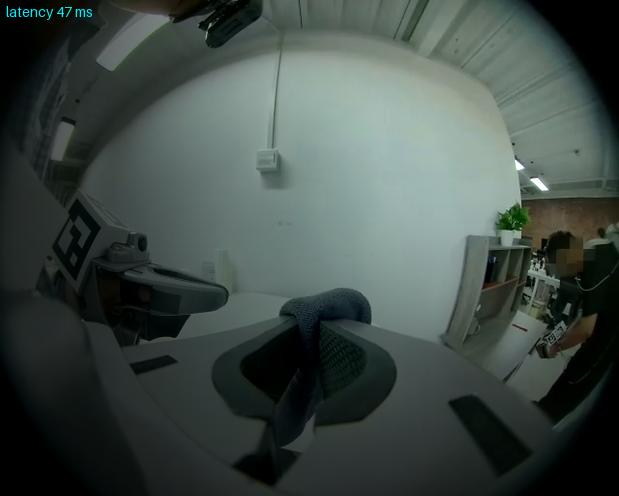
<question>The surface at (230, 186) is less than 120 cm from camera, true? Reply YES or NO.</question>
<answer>YES.</answer>
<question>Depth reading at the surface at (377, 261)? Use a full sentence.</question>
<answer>The camera is separated from the surface at (377, 261) by 60.6 cm.</answer>
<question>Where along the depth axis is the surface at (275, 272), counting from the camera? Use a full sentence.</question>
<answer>Measured from the camera, the surface at (275, 272) is 63.3 cm away.</answer>
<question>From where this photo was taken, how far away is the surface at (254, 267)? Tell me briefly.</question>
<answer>The camera depth at the surface at (254, 267) is 63.7 cm.</answer>
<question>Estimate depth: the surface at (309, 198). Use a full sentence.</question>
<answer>The camera sees the surface at (309, 198) at a depth of 59.0 cm.</answer>
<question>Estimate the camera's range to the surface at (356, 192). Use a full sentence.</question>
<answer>From the lens, the surface at (356, 192) is about 57.8 cm away.</answer>
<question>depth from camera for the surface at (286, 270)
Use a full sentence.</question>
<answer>Measured from the camera, the surface at (286, 270) is 62.9 cm away.</answer>
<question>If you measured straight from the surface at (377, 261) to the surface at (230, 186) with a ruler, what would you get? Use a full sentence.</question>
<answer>The distance of the surface at (377, 261) from the surface at (230, 186) is about 74.6 cm.</answer>
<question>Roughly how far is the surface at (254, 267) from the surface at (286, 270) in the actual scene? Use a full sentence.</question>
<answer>The segment joining the surface at (254, 267) and the surface at (286, 270) has a length of 14.9 cm.</answer>
